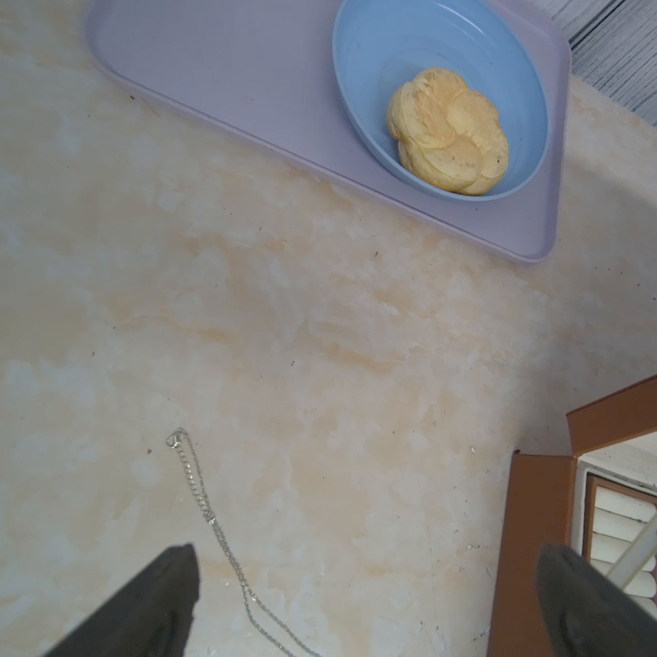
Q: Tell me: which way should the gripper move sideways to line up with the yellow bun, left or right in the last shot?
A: Right.
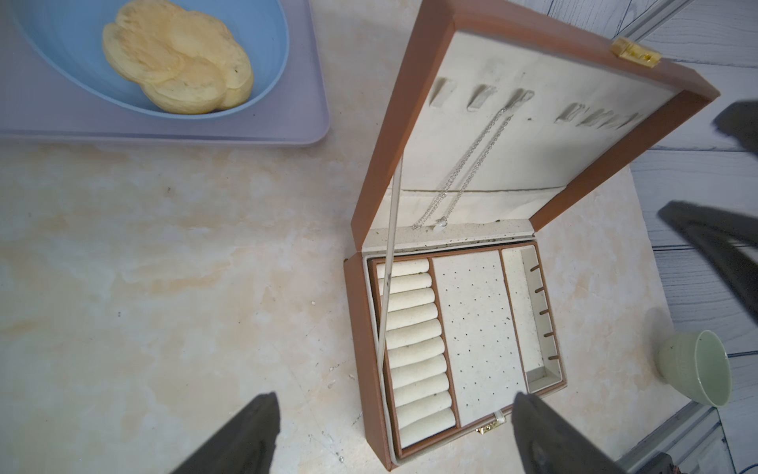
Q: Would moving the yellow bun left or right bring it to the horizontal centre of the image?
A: Right.
